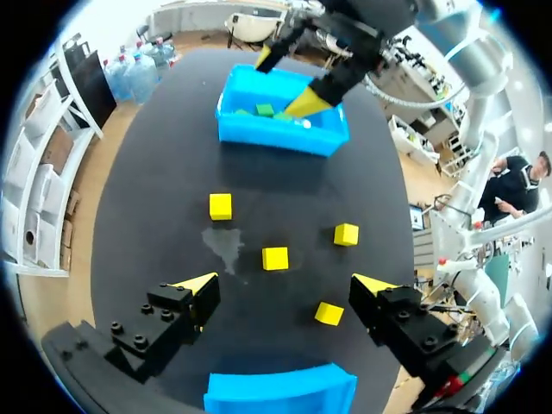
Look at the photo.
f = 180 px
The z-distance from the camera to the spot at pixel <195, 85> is 31.8cm.
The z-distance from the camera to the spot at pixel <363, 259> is 31.4cm.
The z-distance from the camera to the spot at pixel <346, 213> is 32.9cm.
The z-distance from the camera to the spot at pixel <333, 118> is 33.1cm.
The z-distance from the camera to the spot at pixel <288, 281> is 26.5cm.
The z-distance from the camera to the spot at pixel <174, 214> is 24.2cm.
